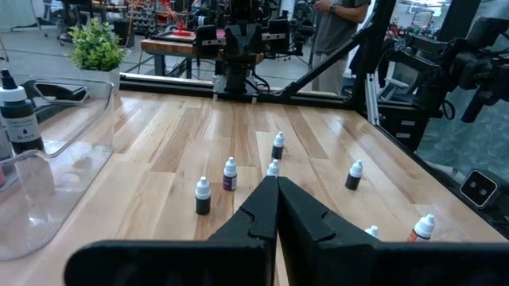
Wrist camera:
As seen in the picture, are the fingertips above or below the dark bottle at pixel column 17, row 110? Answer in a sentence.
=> In the picture, the fingertips are below the dark bottle at pixel column 17, row 110.
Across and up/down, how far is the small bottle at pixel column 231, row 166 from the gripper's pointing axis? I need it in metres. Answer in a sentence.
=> Shift 0.046 m to the left and 0.092 m down.
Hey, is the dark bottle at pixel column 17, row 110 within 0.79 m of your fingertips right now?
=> yes
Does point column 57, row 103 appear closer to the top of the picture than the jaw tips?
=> Yes.
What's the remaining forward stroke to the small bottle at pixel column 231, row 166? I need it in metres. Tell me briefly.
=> Looks like 0.226 m.
